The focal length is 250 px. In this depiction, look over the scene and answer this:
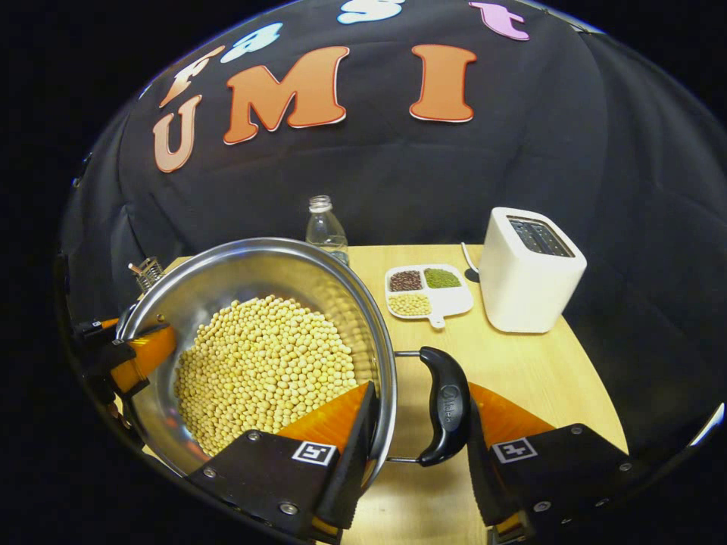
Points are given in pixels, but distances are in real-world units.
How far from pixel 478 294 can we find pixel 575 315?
48.3 cm

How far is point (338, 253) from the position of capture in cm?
36.4

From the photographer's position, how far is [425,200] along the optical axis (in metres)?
0.648

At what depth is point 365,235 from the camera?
0.741 m

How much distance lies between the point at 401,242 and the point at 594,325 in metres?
0.709

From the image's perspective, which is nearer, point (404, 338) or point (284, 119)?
point (404, 338)

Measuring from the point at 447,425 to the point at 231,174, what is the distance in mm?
799

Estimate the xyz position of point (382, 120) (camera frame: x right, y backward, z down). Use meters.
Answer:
(0.024, -0.504, -0.434)

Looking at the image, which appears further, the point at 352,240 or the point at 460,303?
the point at 352,240

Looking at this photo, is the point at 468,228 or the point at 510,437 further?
the point at 468,228

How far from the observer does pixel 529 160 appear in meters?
0.495

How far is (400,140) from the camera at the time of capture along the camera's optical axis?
540mm

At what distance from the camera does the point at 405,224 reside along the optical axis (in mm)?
704

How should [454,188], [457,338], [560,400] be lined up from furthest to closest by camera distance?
[454,188], [457,338], [560,400]

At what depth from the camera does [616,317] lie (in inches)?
15.79

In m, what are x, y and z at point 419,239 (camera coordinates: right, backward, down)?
(0.172, -0.731, -0.117)

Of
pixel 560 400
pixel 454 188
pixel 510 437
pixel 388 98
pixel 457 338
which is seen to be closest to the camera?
pixel 510 437

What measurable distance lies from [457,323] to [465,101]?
1.999 ft

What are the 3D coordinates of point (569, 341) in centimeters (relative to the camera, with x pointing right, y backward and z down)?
(34.4, -28.7, 13.6)

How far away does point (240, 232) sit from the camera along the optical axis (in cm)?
75.2

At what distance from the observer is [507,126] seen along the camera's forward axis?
0.456 metres

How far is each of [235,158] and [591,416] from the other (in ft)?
3.289

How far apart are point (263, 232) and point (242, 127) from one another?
393mm
